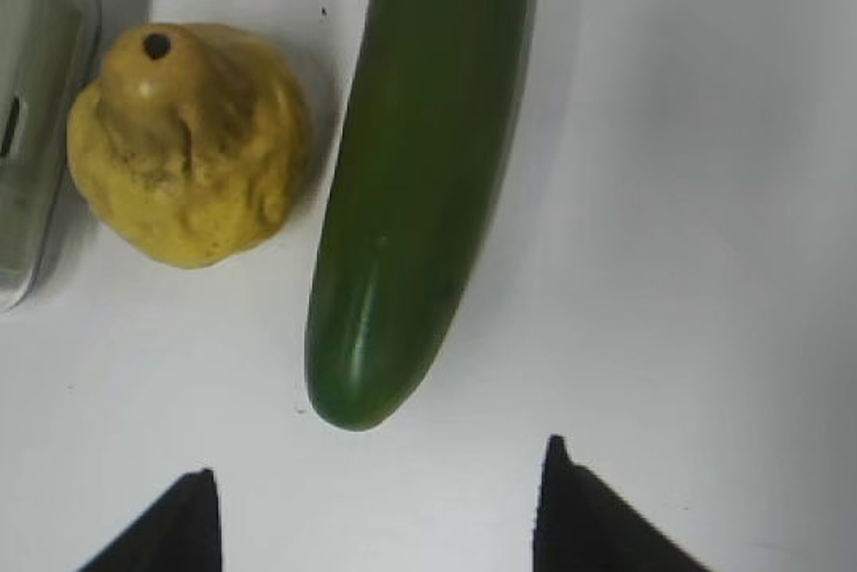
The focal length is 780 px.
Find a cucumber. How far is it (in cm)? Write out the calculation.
Position in the image: (430, 112)
Edge pixels: (332, 193), (485, 224)
Size in pixels = √((485 - 332)² + (224 - 193)²) = 156 px
True size ≈ 4.6 cm
Distance from the camera = focal length × true size / size in pixels = 780 × 4.6 / 156 = 23.0 cm
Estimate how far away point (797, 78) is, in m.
0.227
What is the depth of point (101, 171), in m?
0.215
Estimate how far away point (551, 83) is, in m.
0.243
